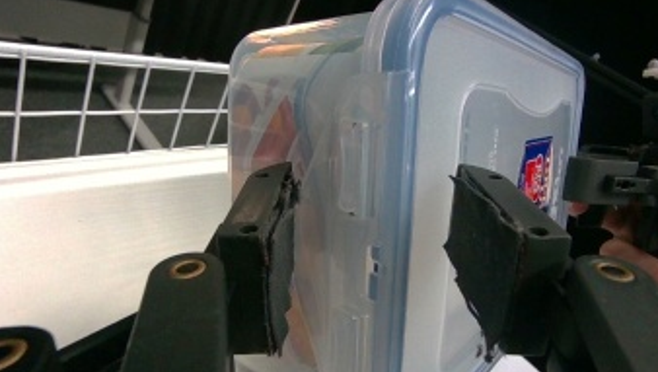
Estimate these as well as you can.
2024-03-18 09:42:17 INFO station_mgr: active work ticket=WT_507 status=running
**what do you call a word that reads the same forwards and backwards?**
a palindrome

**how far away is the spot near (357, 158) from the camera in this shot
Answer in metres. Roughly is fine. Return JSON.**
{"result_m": 0.10}

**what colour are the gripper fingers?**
black

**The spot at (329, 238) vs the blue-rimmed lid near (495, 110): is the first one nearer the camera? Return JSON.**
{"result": true}

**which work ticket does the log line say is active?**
WT_507

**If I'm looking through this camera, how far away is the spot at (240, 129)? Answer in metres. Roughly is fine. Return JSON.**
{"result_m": 0.16}

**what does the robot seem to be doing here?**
It seems to be gripping or handling a clear plastic food container by its lid edge.

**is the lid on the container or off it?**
on the container

